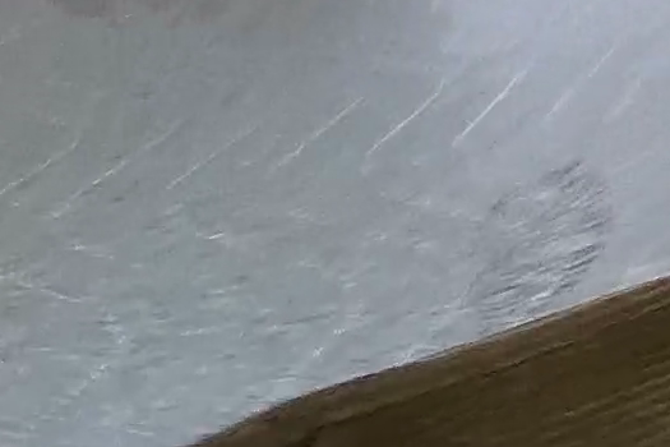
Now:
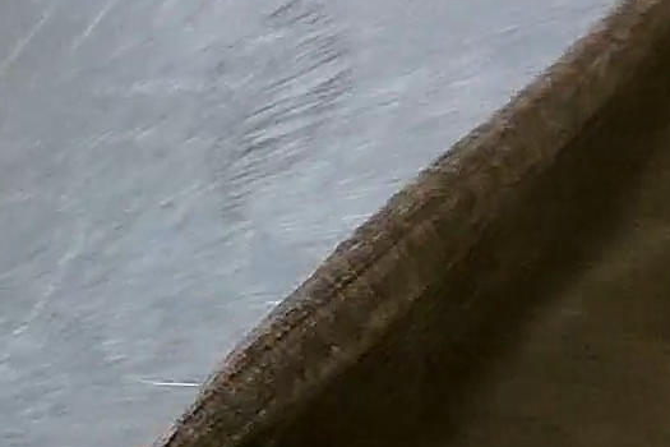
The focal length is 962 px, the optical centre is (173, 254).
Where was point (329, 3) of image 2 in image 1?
[599, 177]
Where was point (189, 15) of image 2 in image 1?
[480, 150]
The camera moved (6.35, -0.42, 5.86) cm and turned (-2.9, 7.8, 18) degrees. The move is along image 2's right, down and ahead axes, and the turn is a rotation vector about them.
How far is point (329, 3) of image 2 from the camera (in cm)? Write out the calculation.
In image 1: (599, 177)
Lens distortion: too large to triangulate
Depth by eye ≈ 46.5 cm
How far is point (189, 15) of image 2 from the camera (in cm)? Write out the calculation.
In image 1: (480, 150)
Lens distortion: too large to triangulate
Depth by eye ≈ 47.6 cm
